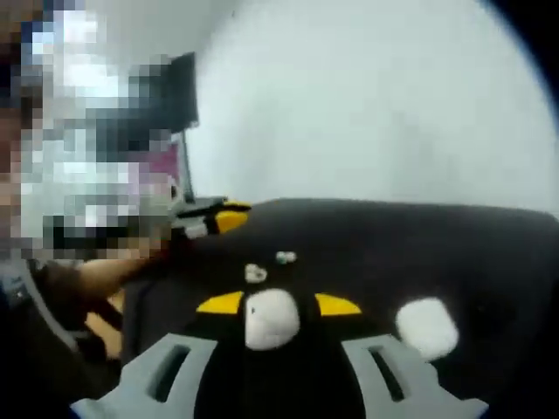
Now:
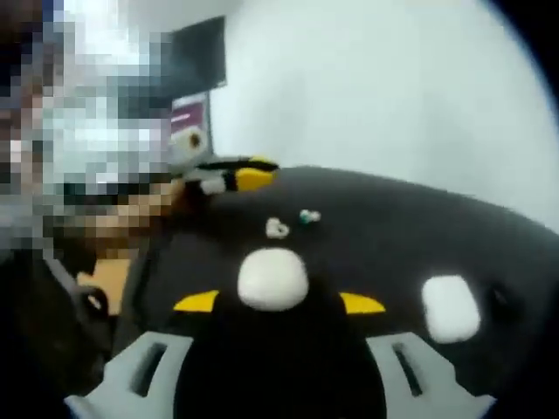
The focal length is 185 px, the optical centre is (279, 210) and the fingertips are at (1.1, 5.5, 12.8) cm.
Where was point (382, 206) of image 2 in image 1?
[355, 235]
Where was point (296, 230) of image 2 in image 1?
[274, 272]
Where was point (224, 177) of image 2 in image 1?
[206, 222]
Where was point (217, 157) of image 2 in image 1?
[195, 203]
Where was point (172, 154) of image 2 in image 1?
[153, 201]
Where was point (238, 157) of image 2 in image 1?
[213, 201]
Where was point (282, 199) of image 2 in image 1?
[258, 235]
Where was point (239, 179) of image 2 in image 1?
[220, 222]
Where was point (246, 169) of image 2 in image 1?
[224, 212]
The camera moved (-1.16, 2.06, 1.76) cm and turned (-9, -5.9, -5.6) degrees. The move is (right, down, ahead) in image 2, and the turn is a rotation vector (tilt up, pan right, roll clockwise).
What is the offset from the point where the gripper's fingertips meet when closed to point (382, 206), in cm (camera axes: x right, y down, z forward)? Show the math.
Same point in image 1: (355, 235)
Lens distortion: too large to triangulate
Estimated depth ~ 29.7 cm
Right of the camera ~ 18.4 cm
Down from the camera ~ -0.8 cm
From the fingertips = (right, down, depth) - fingertips = (18.4, -0.8, 29.7) - (1.1, 5.5, 12.8) = (17.3, -6.3, 16.9) cm
Between the fingers? no
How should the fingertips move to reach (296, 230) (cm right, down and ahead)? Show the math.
Same point in image 1: (274, 272)
Lens distortion: too large to triangulate
Estimated depth ~ 24.4 cm
Right of the camera = (x - centre x) * depth / focal length = (296 - 279) * 24.4 / 185 = 2.2 cm
Down from the camera = (y - centre y) * depth / focal length = (230 - 210) * 24.4 / 185 = 2.6 cm
From the fingertips = (right, down, depth) - fingertips = (2.2, 2.6, 24.4) - (1.1, 5.5, 12.8) = (1.1, -2.9, 11.6) cm
Between the fingers? no
